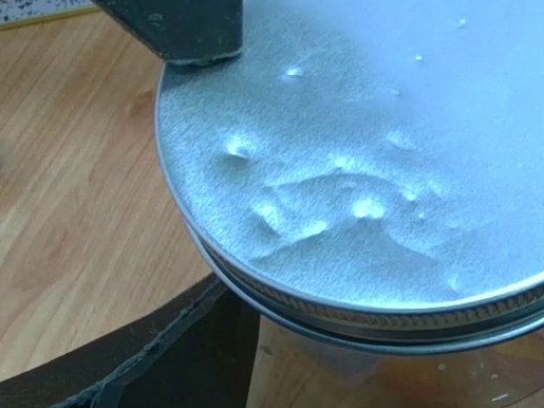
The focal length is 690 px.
Query: Which lies at a shorter distance from the camera: the surface at <462, 308> or the jar located at <434, 374>? Answer in a sentence.
Result: The surface at <462, 308> is nearer.
Query: What depth does the camera see the lid located at <434, 80> at? Roughly is fine. Answer in a sentence.
Result: I'd say 99 mm.
Query: The jar located at <434, 374> is how far from the lid located at <434, 80>? Roughly is fine. Tell me briefly.
Result: Just about 47 mm.
Query: dist the surface at <473, 353> to the surface at <363, 163>? Roughly is fine. Tell me briefly.
Result: Roughly 33 mm.
Query: i need the depth for the surface at <61, 228>
Roughly is fine. Tell me briefly.
Result: About 192 mm from the camera.
